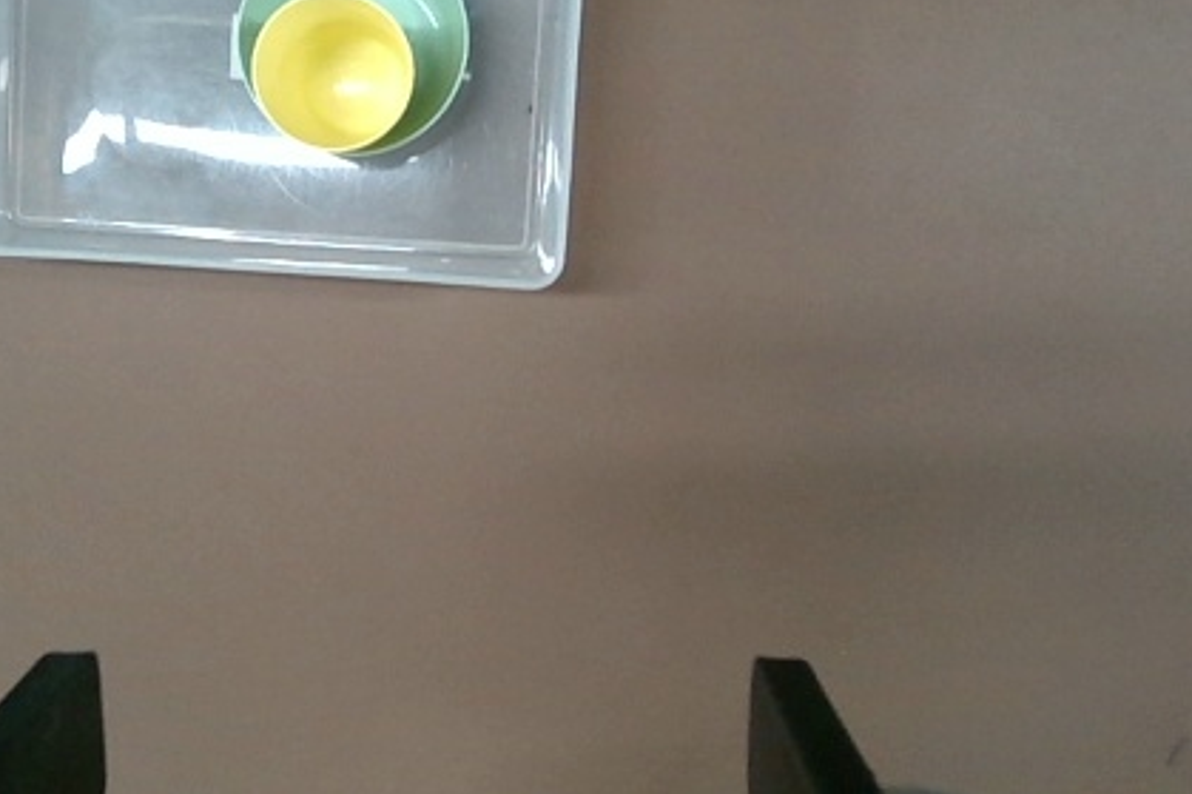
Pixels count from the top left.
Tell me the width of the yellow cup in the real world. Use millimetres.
About 76 mm
